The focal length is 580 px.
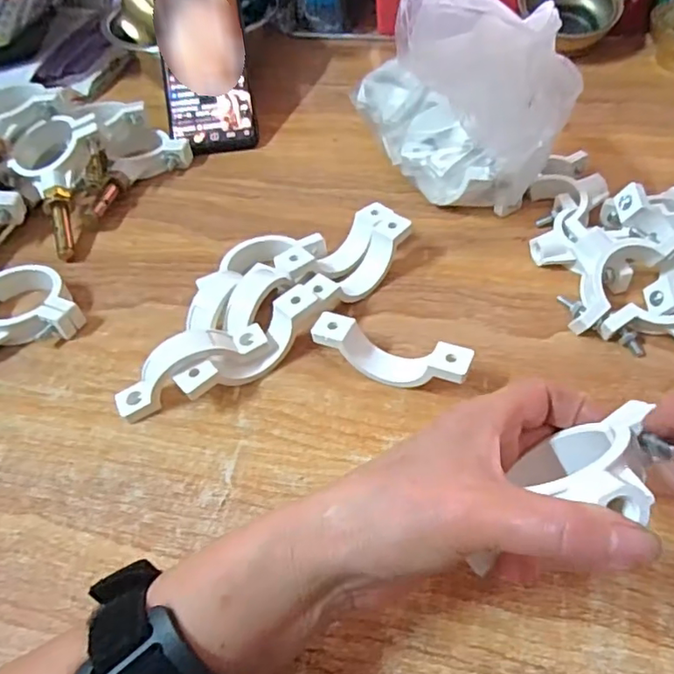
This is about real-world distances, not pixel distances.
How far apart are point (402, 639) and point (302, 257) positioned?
22.9 centimetres

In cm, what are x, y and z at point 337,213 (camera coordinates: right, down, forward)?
(0.1, -9.4, 44.9)

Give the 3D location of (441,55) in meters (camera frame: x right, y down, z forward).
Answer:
(0.061, -0.162, 0.337)

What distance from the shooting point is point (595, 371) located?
31.8 centimetres

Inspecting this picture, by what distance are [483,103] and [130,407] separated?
279mm

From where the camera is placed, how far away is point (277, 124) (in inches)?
21.77

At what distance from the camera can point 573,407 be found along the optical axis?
226 millimetres

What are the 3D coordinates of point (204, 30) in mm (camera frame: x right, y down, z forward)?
(-117, -271, 532)

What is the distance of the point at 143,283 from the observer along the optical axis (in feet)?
1.350

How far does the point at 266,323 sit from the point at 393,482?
183 millimetres

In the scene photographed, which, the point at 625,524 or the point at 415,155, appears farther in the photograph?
the point at 415,155

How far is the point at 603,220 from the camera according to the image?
401 millimetres

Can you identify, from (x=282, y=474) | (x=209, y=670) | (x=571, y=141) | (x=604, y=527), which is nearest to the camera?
(x=604, y=527)

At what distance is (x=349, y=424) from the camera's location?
1.028 ft

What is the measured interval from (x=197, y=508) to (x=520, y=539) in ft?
0.584

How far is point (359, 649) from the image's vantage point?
0.237 meters

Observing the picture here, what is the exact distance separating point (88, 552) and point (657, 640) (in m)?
0.256

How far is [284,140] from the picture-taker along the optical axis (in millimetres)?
530

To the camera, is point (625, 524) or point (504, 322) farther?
point (504, 322)

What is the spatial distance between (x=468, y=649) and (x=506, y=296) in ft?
0.698

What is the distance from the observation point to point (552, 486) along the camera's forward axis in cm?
18.4

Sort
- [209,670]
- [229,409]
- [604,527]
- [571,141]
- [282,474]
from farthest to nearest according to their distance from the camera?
[571,141], [229,409], [282,474], [209,670], [604,527]
